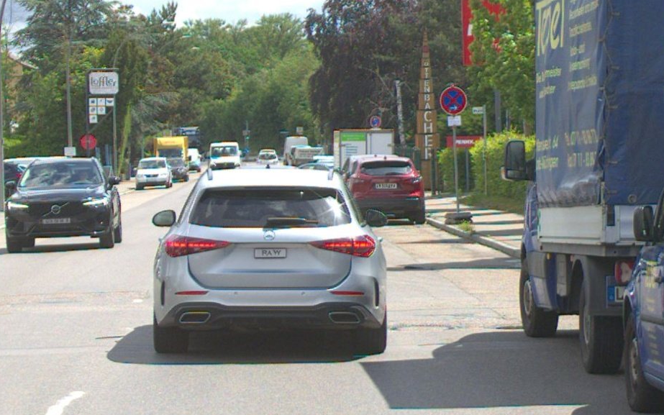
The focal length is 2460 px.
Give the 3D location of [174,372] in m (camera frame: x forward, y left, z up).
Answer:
(17.73, 1.13, -1.18)

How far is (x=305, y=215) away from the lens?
1845cm

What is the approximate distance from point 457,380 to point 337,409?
202 cm

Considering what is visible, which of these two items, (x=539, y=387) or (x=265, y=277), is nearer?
(x=539, y=387)

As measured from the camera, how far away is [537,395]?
15.8 m

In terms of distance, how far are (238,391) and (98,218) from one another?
27.5m

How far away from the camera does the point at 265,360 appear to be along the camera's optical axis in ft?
61.5

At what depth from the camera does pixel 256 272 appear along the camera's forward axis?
18.0 m

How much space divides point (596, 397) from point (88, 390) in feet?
10.9

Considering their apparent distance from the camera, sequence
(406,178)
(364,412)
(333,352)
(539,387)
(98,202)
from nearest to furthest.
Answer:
1. (364,412)
2. (539,387)
3. (333,352)
4. (98,202)
5. (406,178)

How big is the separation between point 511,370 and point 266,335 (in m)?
1.95

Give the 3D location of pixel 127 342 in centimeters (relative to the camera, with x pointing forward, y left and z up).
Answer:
(2059, 171, -113)

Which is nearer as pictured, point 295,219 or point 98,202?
point 295,219

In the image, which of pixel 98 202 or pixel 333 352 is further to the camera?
pixel 98 202

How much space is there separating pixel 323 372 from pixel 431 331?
4212 millimetres

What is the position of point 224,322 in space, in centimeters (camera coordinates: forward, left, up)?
(1795, 78, -83)

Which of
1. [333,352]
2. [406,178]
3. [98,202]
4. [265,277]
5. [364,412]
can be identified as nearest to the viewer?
[364,412]

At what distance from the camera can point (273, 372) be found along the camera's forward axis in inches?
696

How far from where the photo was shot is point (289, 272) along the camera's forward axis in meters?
18.0

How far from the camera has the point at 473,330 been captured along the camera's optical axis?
73.4 feet

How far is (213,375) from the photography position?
57.3ft

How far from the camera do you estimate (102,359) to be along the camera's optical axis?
1897 cm

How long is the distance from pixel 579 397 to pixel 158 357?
4.36m
